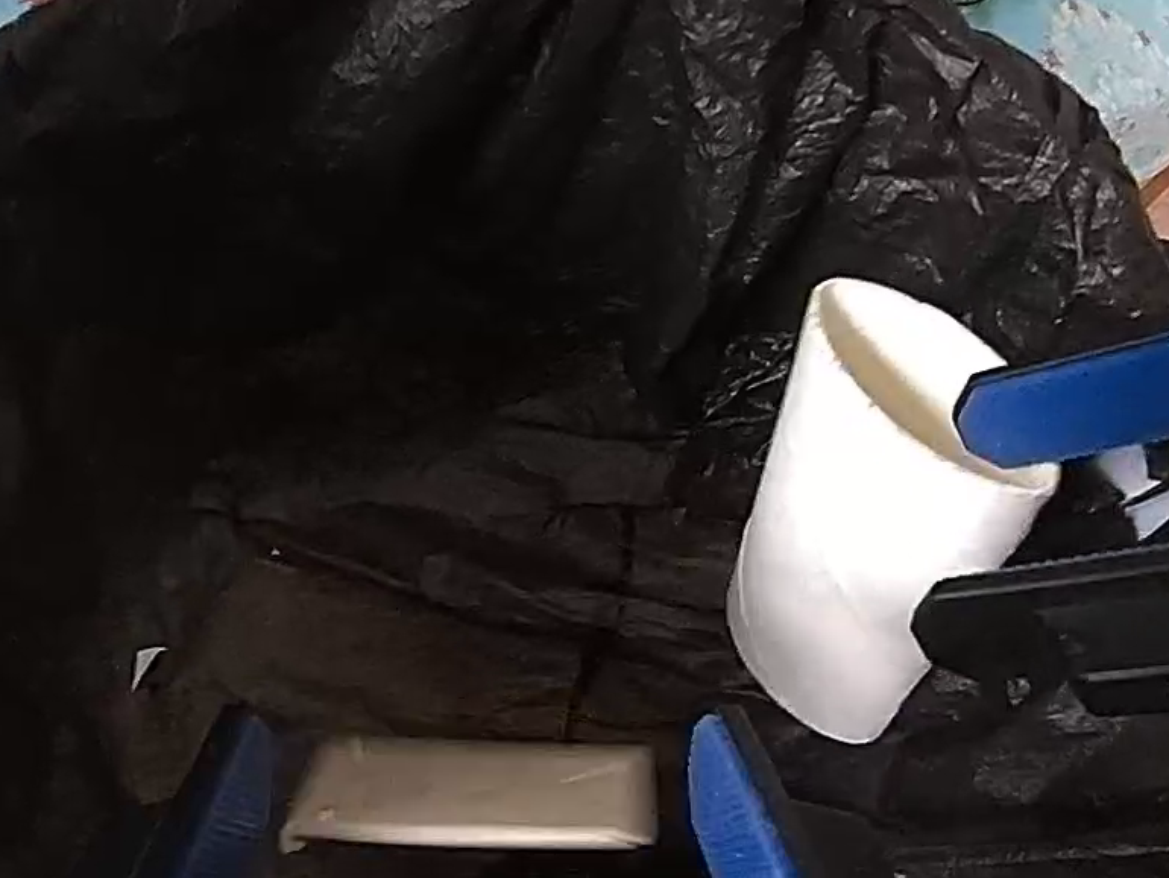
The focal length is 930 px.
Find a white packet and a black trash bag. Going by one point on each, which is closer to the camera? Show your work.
White packet: pixel (475, 796), depth ≈ 11.7 cm
Black trash bag: pixel (457, 145), depth ≈ 17.0 cm
Depths: 11.7 < 17.0
Closer: white packet
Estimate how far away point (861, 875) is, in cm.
7.8
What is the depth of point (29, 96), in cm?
11.2
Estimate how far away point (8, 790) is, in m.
0.130
